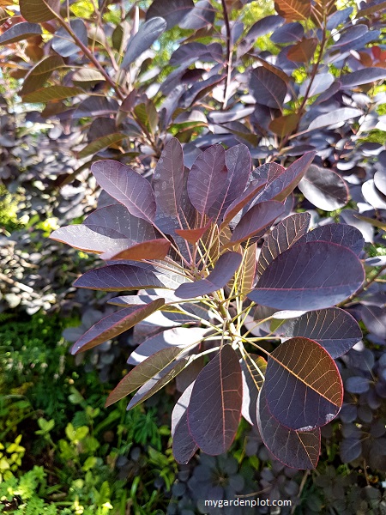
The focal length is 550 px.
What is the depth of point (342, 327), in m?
0.36
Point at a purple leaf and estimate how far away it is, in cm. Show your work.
Location: (310, 277)
Edge pixels: (248, 294), (361, 264)
Span in the image = √((361 − 248)² + (294 − 264)²) = 117 px
True span ≈ 6.7 cm
Depth = focal length × true span / span in the image = 550 × 6.7 / 117 = 31.5 cm
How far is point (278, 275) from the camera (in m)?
0.34
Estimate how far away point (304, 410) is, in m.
0.33
